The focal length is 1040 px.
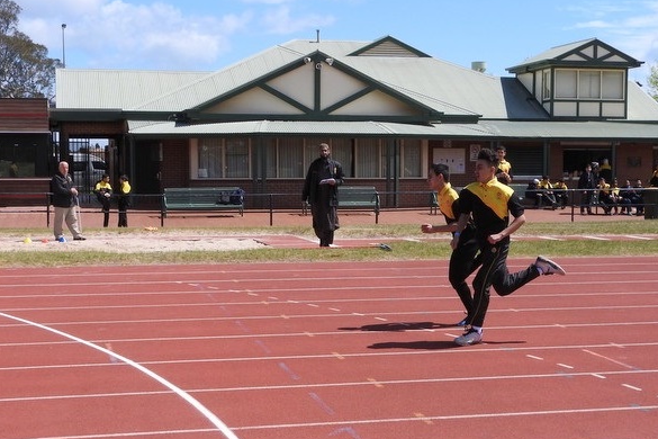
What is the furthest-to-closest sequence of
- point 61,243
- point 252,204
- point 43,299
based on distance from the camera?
point 252,204 → point 61,243 → point 43,299

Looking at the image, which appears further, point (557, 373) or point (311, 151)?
point (311, 151)

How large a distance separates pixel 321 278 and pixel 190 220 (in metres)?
16.6

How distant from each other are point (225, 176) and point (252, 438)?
1246 inches

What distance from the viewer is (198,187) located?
122ft

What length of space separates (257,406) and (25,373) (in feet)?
8.10

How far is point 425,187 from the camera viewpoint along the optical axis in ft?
132

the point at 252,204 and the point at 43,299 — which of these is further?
the point at 252,204

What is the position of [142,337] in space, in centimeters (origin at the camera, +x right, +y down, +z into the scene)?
(-196, 123, 1088)

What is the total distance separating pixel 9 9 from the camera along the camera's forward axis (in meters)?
74.3

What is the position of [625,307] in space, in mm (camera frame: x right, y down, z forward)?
(3743, 1113, 13079)

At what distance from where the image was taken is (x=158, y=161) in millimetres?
39765

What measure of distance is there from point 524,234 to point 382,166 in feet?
49.6

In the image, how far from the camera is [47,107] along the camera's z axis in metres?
38.6

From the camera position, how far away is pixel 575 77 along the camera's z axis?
45538mm

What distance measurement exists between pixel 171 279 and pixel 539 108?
106 ft

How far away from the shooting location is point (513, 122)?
43674 millimetres

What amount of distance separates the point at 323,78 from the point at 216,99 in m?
4.24

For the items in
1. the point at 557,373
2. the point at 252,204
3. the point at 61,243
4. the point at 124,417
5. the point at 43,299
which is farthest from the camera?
the point at 252,204

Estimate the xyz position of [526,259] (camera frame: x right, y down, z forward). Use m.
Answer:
(3.70, 0.75, 19.42)

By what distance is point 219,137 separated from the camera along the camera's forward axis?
3725 cm

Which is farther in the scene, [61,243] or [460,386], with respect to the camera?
[61,243]

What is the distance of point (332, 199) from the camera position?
786 inches
